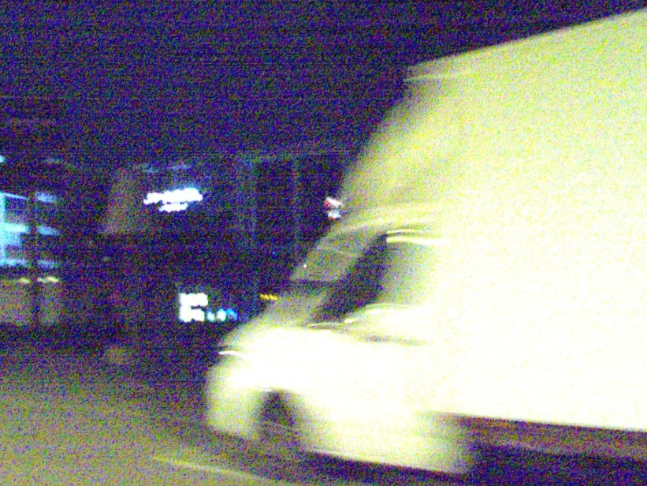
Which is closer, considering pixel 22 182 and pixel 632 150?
pixel 632 150

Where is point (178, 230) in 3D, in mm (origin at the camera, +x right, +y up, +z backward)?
(-5747, 471, -30487)

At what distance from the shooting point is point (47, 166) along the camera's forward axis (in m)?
29.1

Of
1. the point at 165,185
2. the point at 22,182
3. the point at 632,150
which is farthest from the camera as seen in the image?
the point at 165,185

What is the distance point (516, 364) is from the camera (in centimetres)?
520

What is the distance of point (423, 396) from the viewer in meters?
5.70

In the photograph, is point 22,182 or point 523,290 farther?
point 22,182

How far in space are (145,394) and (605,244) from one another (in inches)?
364

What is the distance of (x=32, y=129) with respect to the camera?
29.1 meters

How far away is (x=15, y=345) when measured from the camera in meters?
29.2

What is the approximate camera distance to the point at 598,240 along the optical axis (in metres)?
5.00

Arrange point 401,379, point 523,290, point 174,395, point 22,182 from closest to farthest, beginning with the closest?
point 523,290 < point 401,379 < point 174,395 < point 22,182

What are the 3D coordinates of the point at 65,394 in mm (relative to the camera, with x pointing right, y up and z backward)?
(-4375, -2473, -12802)

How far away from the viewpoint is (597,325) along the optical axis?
495 cm

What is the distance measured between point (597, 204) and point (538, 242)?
0.43 metres

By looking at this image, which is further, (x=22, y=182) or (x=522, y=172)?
(x=22, y=182)

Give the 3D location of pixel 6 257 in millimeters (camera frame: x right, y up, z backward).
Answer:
(-30523, -1356, -72894)

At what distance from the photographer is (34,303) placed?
95.8 feet

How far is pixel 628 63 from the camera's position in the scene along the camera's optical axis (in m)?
4.98

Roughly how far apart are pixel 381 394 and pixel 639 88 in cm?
263

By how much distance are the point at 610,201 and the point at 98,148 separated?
3000 centimetres

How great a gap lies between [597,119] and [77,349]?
89.0 feet

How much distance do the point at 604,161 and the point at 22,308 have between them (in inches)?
1213
